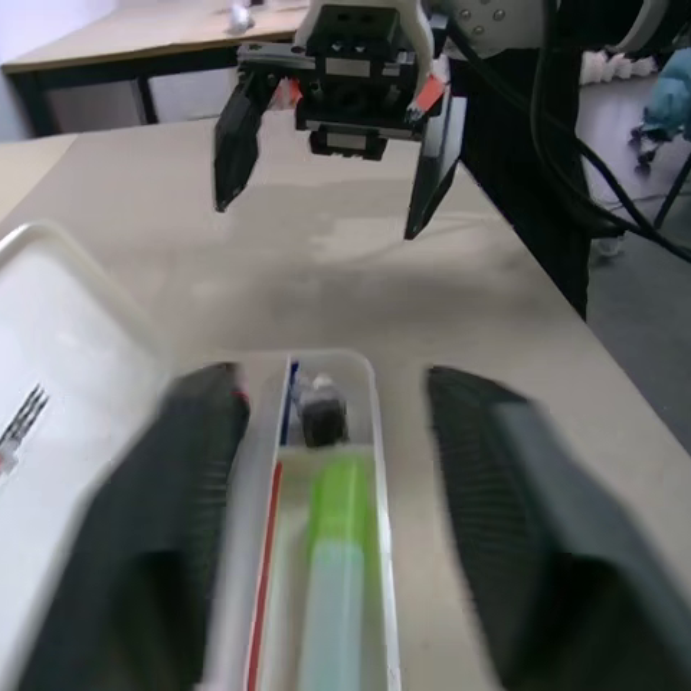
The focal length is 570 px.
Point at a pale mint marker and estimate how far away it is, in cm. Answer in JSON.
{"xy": [331, 637], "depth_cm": 16.3}
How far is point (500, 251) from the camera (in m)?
0.373
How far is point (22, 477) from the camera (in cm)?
18.8
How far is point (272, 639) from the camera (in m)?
0.178
